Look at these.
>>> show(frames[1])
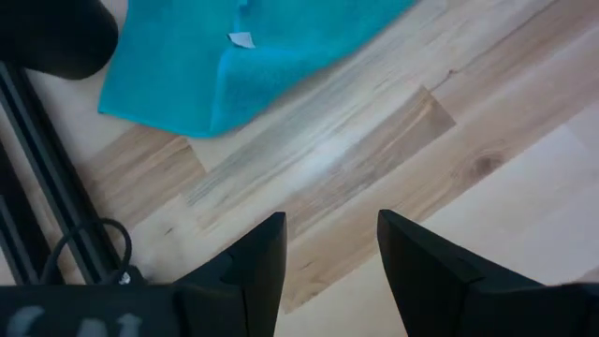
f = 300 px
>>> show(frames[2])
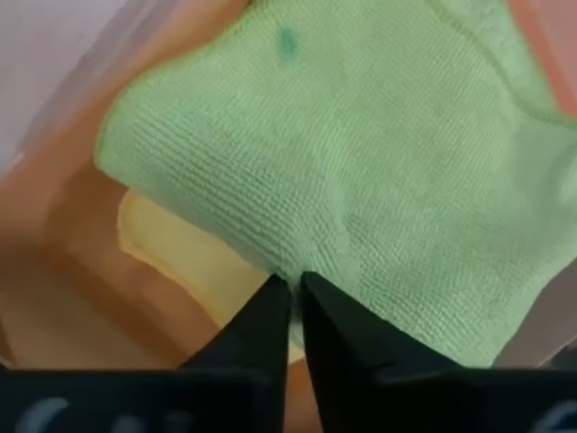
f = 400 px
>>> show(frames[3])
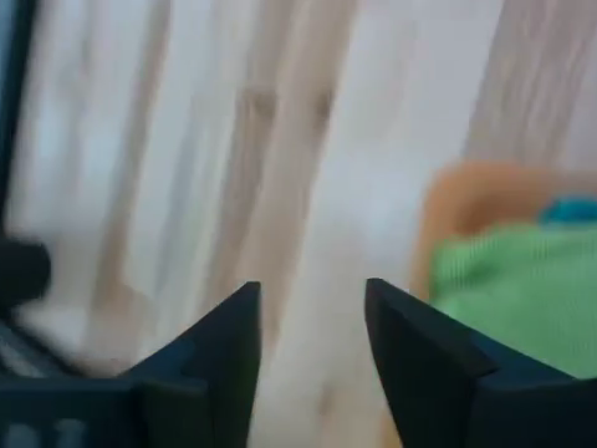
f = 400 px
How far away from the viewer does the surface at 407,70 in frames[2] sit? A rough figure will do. approx. 6 inches
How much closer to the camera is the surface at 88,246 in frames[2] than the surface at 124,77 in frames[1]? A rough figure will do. 4 inches
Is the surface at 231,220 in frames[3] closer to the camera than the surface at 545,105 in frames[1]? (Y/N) N
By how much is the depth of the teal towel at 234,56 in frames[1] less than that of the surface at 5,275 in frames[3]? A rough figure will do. 6 inches
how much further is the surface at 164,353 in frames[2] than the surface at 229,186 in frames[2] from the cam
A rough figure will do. approx. 3 inches
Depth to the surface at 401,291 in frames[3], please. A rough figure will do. approx. 4 inches
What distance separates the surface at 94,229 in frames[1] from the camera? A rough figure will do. approx. 10 inches
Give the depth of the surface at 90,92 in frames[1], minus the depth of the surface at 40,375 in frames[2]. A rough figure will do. 10 inches
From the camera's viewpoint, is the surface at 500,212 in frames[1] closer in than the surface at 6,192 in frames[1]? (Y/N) Y
